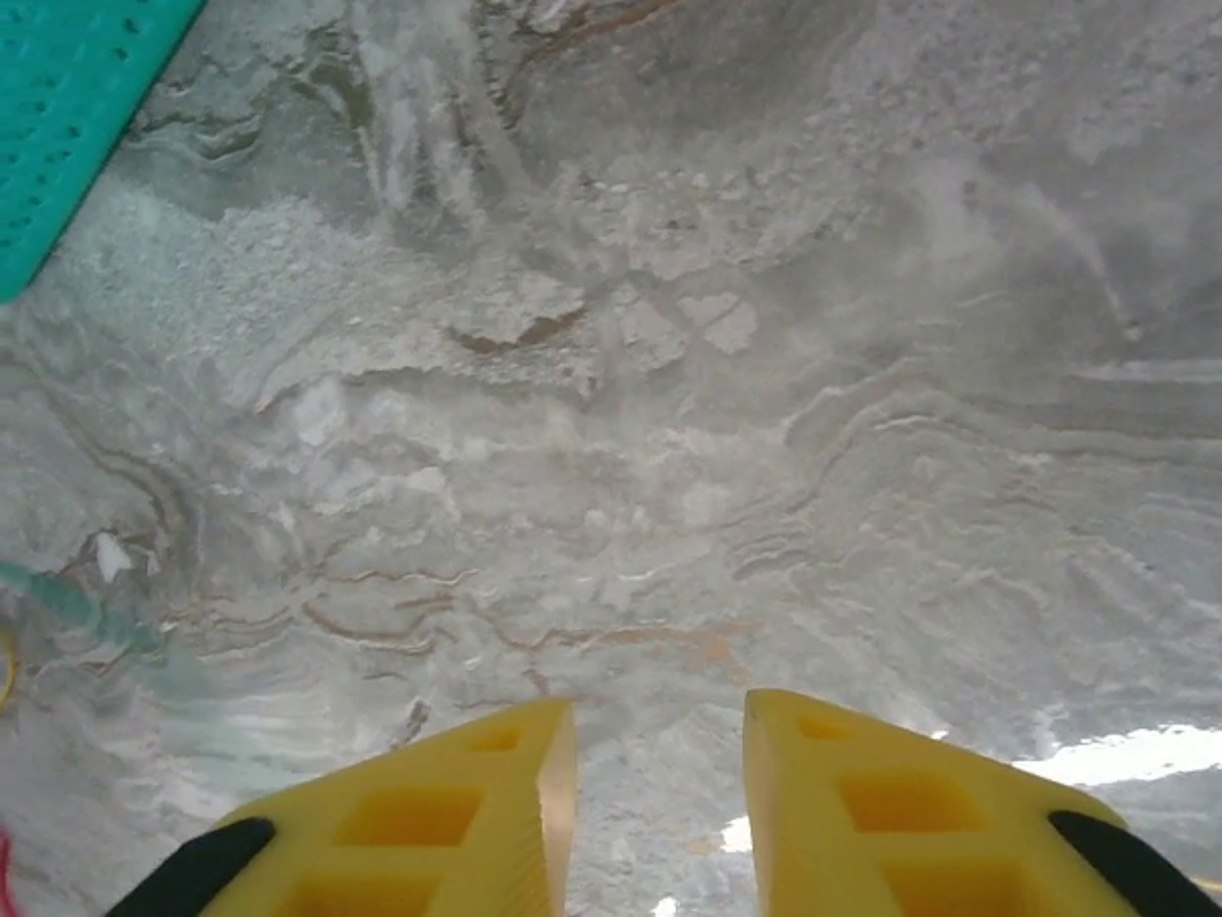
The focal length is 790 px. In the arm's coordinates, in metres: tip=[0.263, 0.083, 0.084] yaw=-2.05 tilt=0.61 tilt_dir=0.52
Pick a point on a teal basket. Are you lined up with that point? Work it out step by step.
Teal basket: pixel (96, 17)
Going straight down, the gripper lands at: (840, 570)
Error right in the image ≈ -0.176 m
Error up in the image ≈ 0.127 m
Image right, in the arm's axes = (cos(yaw), sin(yaw)) = (cos(-2.05), sin(-2.05)) = (-0.461, -0.887)
Image up, in the arm's axes = (-sin(yaw), cos(yaw)) = (0.887, -0.461)
Move = error right × image right + error up × image up = -0.176 × (-0.461, -0.887) + 0.127 × (0.887, -0.461) = (0.194, 0.098) m
Goal = tip + move = (0.263, 0.083) + (0.194, 0.098) = (0.457, 0.181) m
Distance to move = √(0.194² + 0.098²) = 0.217 m
Lined up (within 0.02 m)? 0.217 ≥ 0.02, so no
